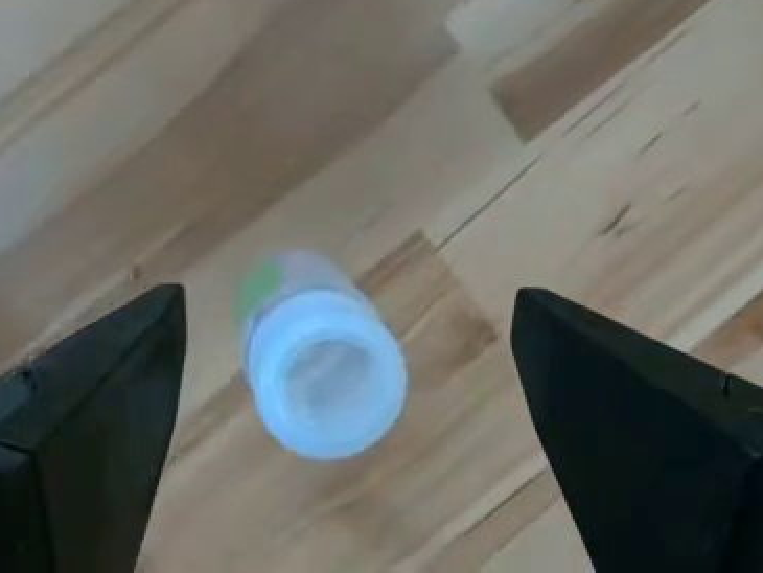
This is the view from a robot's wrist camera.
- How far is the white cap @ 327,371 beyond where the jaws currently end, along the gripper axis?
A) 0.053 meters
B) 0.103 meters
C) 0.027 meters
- C
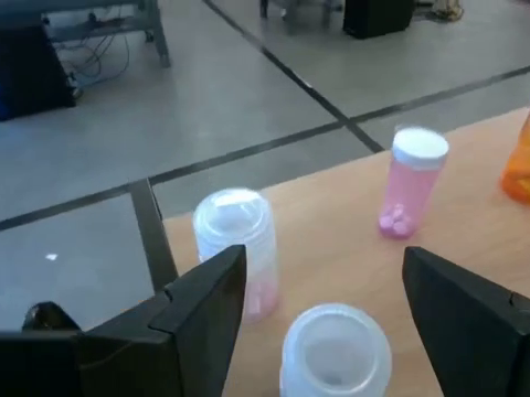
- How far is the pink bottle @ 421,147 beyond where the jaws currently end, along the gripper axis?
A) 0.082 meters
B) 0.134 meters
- A
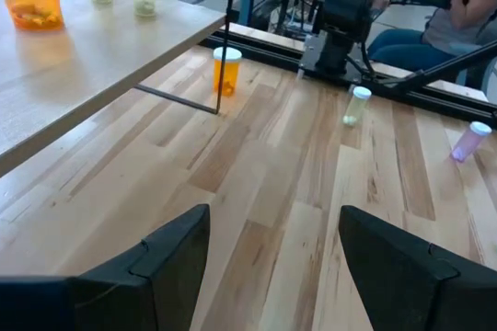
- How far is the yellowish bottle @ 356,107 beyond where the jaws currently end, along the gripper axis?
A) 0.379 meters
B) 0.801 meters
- A
